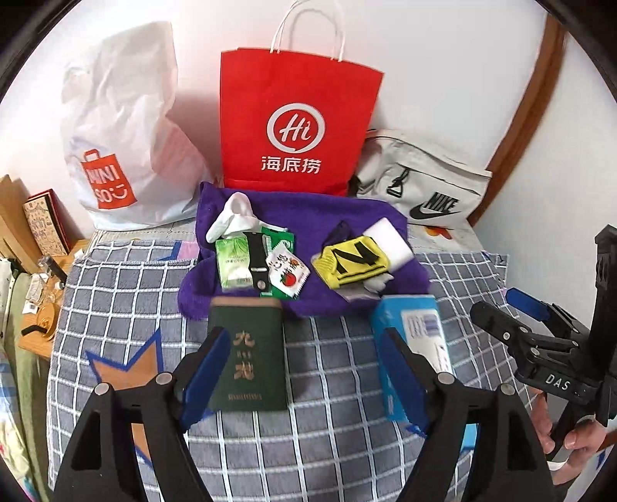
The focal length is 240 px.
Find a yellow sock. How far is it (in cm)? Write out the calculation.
Location: (353, 261)
Endpoints: (316, 272), (383, 251)
Size in the image = √((383 − 316)² + (272 − 251)²) = 70 px
True size ≈ 10.4 cm
Distance from the camera = focal length × true size ÷ size in the image = 240 × 10.4 ÷ 70 = 35.7 cm
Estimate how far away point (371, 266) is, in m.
0.334
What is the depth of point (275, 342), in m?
0.225
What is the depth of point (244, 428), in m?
0.217
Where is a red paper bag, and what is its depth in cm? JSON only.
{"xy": [297, 124], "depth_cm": 29.8}
